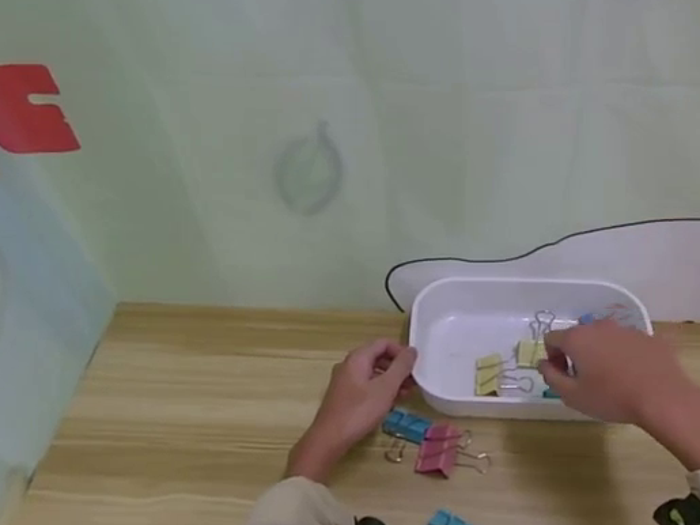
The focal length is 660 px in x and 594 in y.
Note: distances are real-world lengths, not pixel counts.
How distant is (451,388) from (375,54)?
0.391 metres

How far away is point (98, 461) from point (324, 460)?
0.249 meters

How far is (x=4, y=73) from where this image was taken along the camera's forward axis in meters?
0.560

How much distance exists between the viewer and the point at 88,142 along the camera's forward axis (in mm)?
612

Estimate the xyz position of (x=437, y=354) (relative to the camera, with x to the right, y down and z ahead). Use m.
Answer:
(0.094, 0.108, 0.706)

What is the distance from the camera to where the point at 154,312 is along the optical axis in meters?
0.790

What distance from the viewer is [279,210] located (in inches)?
25.68

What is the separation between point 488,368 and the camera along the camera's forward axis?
0.685 meters

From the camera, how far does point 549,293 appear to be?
699 millimetres

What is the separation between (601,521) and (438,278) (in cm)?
29.7

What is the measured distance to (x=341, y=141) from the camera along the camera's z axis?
579mm

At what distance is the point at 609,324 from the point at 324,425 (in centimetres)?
25.4

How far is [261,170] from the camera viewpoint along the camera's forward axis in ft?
1.998

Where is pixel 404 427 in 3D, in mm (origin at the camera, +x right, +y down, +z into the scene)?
(54, 178, 653)

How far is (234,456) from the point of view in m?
0.661

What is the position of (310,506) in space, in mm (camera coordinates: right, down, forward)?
(-28, 201, 509)
